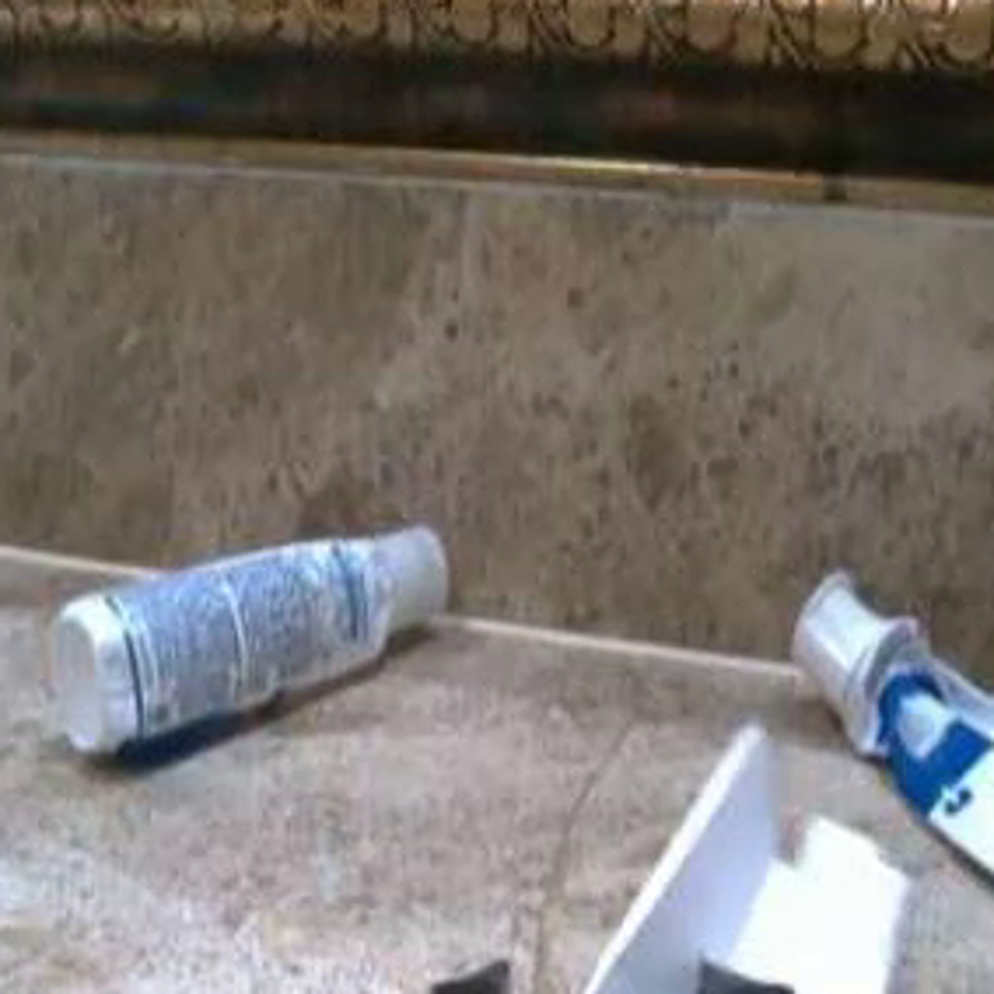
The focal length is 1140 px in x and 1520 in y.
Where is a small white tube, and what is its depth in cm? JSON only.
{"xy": [173, 649], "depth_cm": 33.2}
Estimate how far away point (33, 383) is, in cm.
45.9
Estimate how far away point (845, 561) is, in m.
0.40
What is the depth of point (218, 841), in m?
0.31
